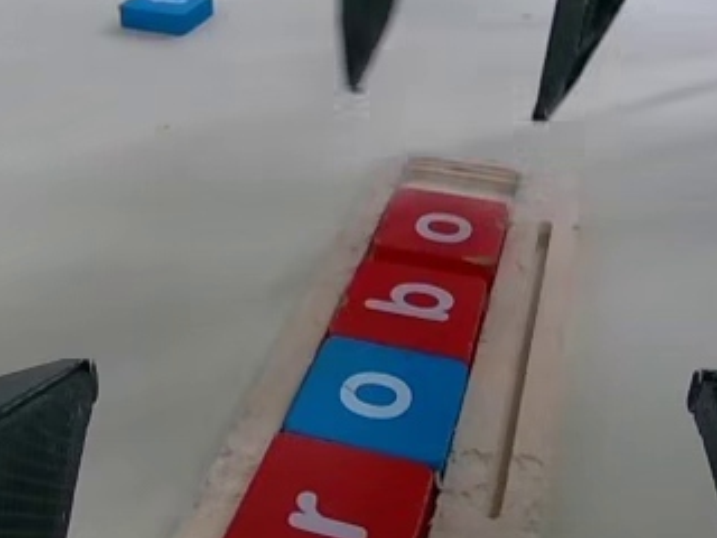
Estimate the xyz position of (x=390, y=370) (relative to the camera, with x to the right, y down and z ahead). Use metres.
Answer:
(0.007, 0.024, 0.203)

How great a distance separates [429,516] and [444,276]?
0.261 feet

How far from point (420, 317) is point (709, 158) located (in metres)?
0.16

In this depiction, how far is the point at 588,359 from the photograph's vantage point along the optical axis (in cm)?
22.5

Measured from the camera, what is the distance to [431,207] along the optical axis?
266mm

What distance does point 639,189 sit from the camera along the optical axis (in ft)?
0.98

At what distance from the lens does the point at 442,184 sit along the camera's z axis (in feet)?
0.95

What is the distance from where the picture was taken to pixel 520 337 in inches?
8.86

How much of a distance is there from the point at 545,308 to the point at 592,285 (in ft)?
0.08

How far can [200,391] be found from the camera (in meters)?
0.21

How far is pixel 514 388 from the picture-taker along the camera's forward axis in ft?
0.68

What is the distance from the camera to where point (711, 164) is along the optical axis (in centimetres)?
31.8

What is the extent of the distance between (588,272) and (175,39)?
228mm

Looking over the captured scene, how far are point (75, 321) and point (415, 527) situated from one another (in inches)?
4.40

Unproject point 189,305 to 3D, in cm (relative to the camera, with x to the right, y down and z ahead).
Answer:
(-4.5, 1.0, 23.7)

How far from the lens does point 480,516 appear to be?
0.17 metres

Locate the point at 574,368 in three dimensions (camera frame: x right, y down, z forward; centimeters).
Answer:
(5.4, 2.5, 22.2)

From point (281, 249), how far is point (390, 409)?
0.270 feet
